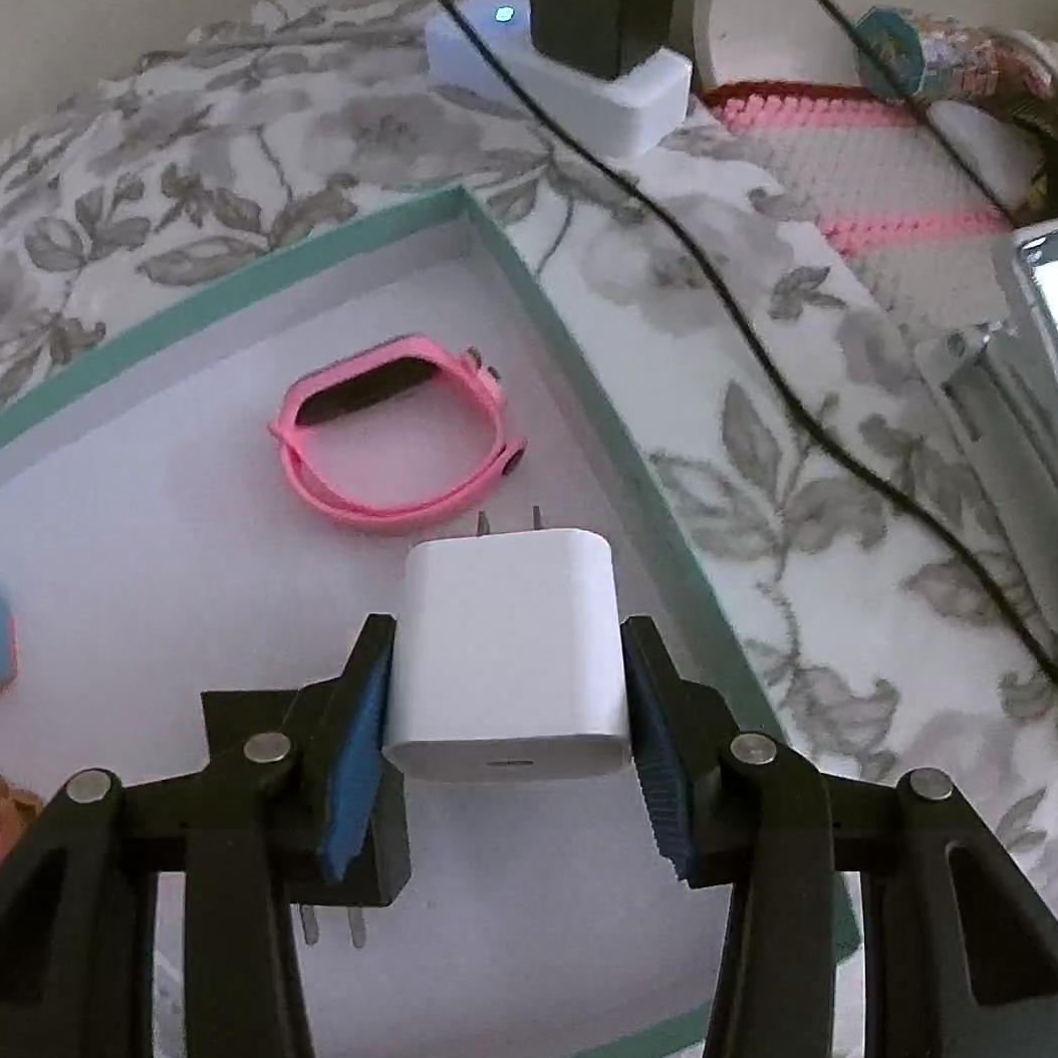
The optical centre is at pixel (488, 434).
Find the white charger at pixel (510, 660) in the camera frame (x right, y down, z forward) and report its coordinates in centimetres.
(0.1, 3.2, 9.9)

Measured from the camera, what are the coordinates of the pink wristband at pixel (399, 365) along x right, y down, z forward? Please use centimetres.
(-2.8, -2.8, 16.4)

